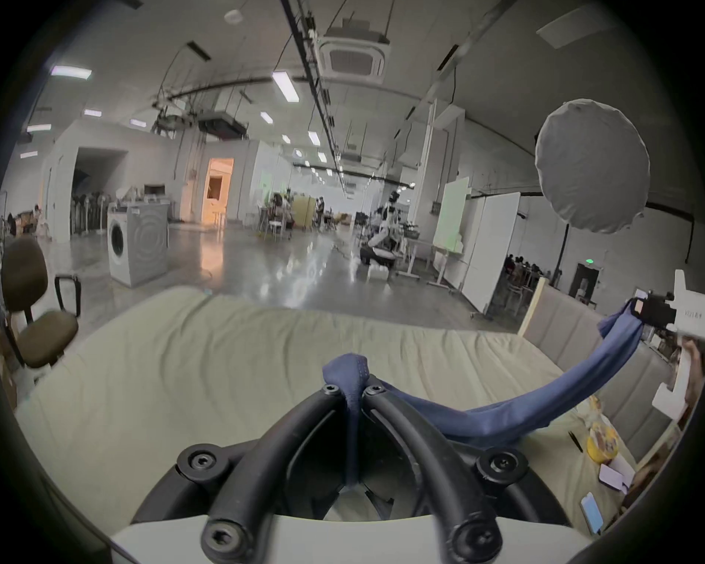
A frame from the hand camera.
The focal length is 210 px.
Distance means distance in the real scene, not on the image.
<question>Please compute the straight-line distance between point (481, 234) and point (393, 271). Use a full sentence.</question>
<answer>The actual distance between point (481, 234) and point (393, 271) is close to 1.84 metres.</answer>
<question>If you measured straight from point (485, 353) to point (450, 139) with a ruler, what would you get? Use a full sentence.</question>
<answer>Measured in 3D, the distance from point (485, 353) to point (450, 139) is 6.59 metres.</answer>
<question>How far does the camera sit from point (327, 257)? Tell me briefly.</question>
<answer>The distance between the lens and point (327, 257) is 4.27 metres.</answer>
<question>From this vantage point, how far off is point (485, 353)? Tell me briefly.</question>
<answer>Looking through the camera, point (485, 353) is about 0.79 metres away.</answer>
<question>Depth reading at point (393, 271)? Use a full sentence.</question>
<answer>In this image, the depth of point (393, 271) is roughly 4.16 metres.</answer>
